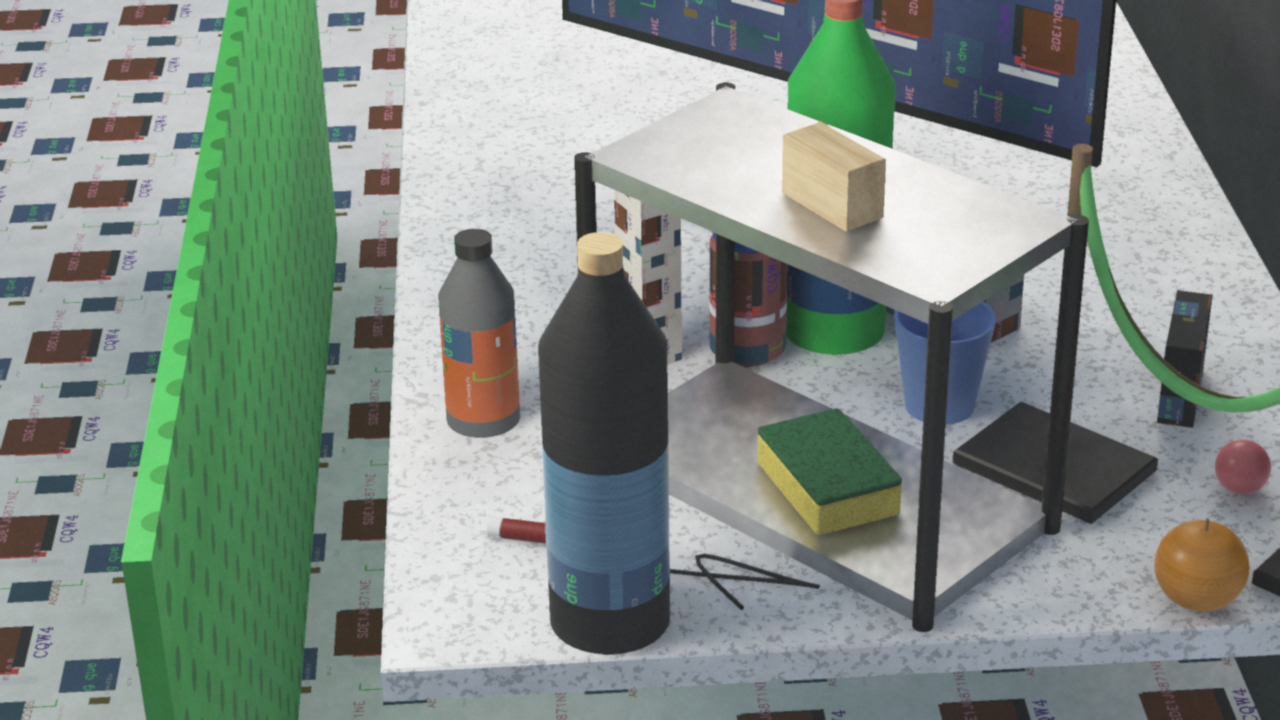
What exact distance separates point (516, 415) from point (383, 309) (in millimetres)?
1387

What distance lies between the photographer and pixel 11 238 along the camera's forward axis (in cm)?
355.8

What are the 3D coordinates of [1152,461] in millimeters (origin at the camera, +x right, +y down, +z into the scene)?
(401, 79, 1934)

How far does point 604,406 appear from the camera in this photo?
5.416 ft

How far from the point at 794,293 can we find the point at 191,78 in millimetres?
2134

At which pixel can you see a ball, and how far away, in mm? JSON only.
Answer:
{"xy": [1243, 467], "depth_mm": 1892}

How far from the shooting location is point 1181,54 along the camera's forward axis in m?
2.808

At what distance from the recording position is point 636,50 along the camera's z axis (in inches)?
103.48

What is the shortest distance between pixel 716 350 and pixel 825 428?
17.6 cm

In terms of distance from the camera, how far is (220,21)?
13.763 ft

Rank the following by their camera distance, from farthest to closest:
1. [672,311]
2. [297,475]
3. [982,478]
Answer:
[297,475] > [672,311] > [982,478]

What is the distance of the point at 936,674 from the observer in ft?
8.832

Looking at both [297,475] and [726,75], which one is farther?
[297,475]

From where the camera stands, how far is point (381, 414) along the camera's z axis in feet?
10.332

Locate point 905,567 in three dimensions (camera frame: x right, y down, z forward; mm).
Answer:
(195, 152, 1816)

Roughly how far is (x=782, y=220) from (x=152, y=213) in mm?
2041

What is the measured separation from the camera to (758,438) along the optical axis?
191.8 cm

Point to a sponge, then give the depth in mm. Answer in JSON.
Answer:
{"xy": [829, 471], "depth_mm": 1864}

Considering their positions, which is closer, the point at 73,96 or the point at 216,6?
the point at 73,96
